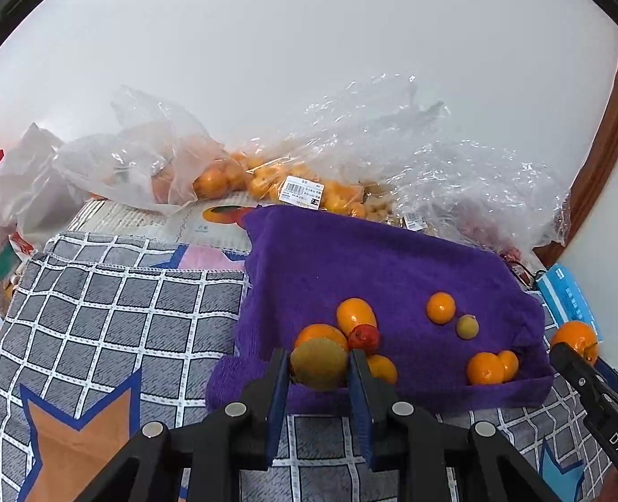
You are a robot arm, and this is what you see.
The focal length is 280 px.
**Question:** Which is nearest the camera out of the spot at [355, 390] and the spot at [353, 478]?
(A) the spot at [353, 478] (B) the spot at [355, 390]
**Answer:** B

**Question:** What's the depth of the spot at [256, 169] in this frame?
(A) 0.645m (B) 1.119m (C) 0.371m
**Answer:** C

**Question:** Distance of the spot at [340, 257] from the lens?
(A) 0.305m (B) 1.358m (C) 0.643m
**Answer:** A

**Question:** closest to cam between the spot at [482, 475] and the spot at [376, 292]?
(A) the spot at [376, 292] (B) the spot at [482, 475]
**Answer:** B

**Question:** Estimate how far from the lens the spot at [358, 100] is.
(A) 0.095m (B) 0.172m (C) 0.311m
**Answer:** C

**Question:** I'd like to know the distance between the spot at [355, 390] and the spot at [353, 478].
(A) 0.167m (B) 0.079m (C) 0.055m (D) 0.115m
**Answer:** D

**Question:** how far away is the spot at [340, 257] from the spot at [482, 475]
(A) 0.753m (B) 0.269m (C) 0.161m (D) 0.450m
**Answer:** B

